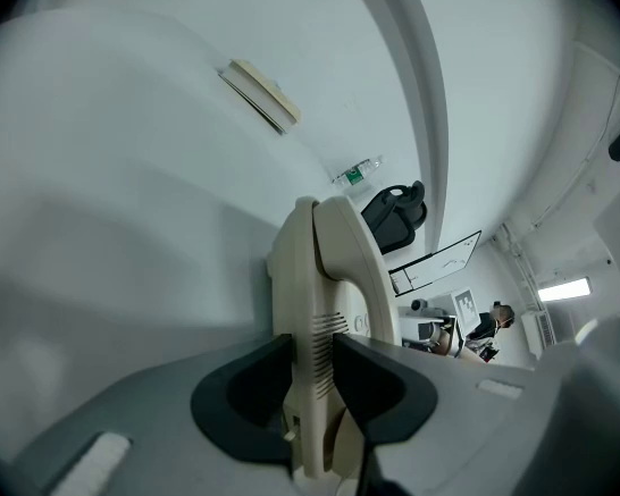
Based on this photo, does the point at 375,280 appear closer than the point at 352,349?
No

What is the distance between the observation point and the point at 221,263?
0.415 feet

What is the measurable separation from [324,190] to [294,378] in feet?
1.708

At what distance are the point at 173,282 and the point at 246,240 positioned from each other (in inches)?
3.26

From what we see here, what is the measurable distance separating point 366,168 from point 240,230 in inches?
24.37

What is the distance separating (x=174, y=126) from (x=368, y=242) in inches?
8.44

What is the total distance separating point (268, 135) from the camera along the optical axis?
33.8cm

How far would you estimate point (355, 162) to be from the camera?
1018 mm

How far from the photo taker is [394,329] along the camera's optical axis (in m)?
0.092

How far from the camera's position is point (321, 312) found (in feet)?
0.328

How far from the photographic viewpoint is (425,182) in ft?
4.079

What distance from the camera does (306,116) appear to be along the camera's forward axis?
72.7 cm

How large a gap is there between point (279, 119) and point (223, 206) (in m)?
0.357

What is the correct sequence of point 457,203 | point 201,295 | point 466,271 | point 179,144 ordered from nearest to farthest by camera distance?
point 201,295, point 179,144, point 457,203, point 466,271

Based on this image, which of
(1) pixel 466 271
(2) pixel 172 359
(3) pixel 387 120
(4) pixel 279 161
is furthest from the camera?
(1) pixel 466 271

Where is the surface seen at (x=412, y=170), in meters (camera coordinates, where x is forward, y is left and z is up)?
(1.137, -0.778, 0.595)

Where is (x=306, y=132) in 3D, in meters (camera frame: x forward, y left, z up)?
(0.794, 0.021, 0.598)

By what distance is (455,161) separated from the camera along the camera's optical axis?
930 mm

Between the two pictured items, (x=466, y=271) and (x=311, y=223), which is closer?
(x=311, y=223)

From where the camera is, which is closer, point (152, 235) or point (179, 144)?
point (152, 235)

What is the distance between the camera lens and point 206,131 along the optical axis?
16.9cm

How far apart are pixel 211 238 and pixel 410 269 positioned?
1930 millimetres

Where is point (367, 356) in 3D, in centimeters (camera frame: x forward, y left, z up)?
(6.5, -2.5, -4.8)
